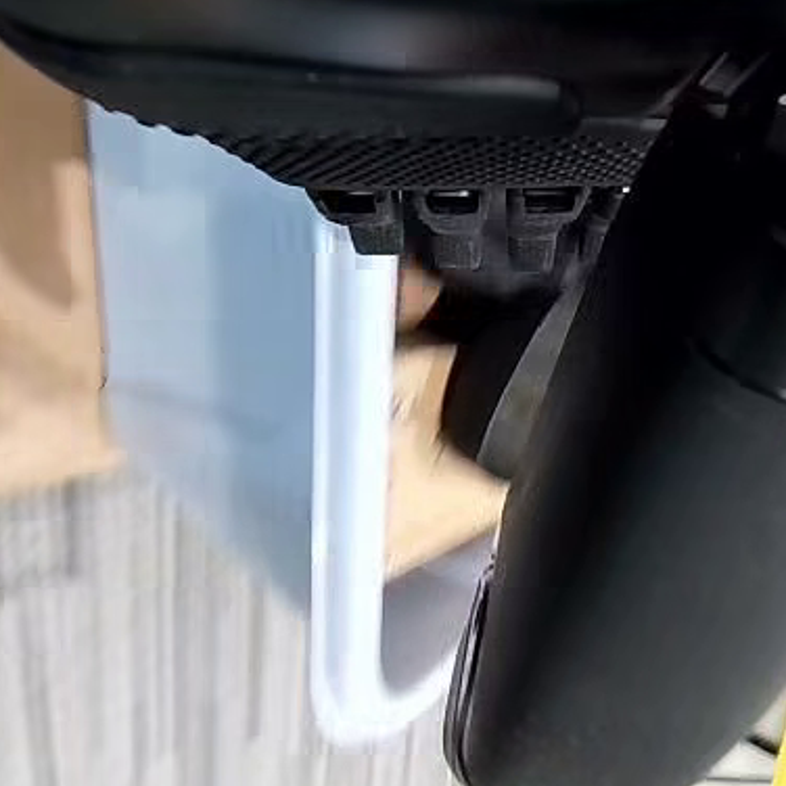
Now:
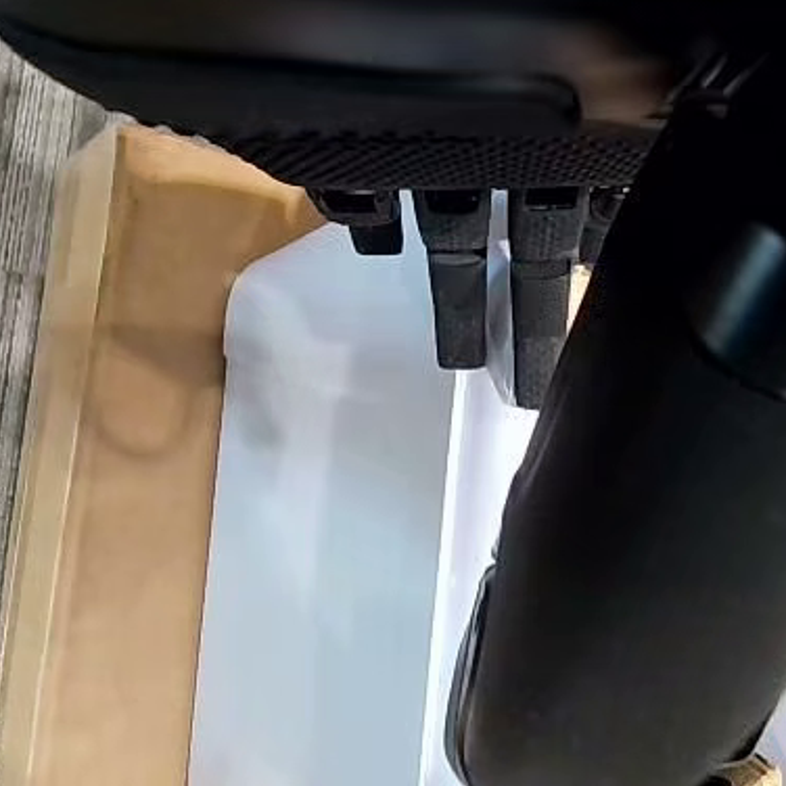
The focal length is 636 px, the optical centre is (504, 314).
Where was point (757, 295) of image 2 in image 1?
on the gripper
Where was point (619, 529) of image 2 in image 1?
on the gripper
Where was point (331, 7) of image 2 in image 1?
on the gripper
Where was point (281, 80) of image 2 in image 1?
on the gripper
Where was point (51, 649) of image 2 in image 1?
out of view
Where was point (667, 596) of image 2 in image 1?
on the gripper
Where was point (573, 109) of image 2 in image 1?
on the gripper
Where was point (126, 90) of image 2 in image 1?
on the gripper
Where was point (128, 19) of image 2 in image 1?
on the gripper
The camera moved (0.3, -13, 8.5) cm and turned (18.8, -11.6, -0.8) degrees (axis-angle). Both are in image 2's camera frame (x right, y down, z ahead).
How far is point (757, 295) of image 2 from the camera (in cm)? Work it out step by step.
Match in image 1: it moves with the camera, so can't triangulate
Depth by eye ~ 5.7 cm
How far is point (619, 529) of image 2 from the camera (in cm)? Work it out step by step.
Match in image 1: it moves with the camera, so can't triangulate
Depth by eye ~ 6.8 cm
